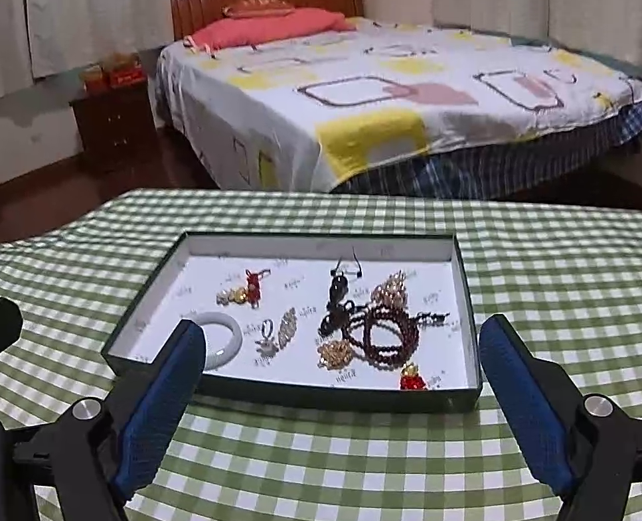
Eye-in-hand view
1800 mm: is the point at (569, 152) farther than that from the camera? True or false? false
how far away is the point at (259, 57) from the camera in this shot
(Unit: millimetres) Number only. 1432
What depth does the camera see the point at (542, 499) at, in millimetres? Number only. 222
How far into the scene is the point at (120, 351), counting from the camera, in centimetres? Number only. 35.9
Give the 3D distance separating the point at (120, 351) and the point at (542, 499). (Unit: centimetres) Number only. 38.3
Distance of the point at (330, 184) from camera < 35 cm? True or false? false
